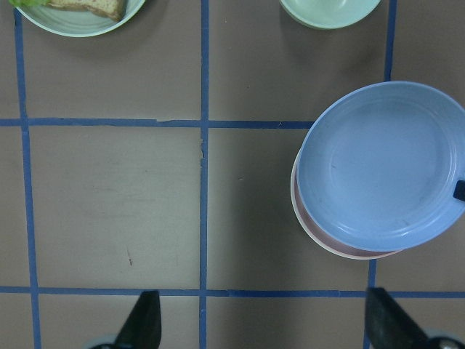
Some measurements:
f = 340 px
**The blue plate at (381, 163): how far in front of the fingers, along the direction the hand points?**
25.4 centimetres

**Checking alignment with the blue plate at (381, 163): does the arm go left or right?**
Right

